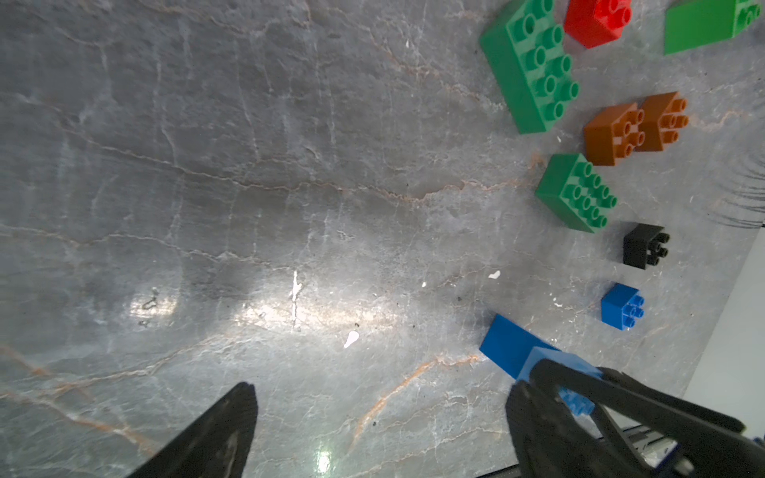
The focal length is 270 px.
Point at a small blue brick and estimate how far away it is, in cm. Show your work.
Location: (621, 306)
Edges: (614, 327), (631, 287)
Span in pixels = √((631 - 614)² + (327 - 287)²) = 43 px
Actual span ≈ 4.3 cm
Depth = focal length × actual span / span in pixels = 270 × 4.3 / 43 = 27.0 cm
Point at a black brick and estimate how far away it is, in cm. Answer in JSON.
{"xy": [644, 247], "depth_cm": 26.2}
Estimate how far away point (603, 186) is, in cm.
19.6
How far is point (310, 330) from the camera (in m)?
0.15
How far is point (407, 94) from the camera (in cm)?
13.9
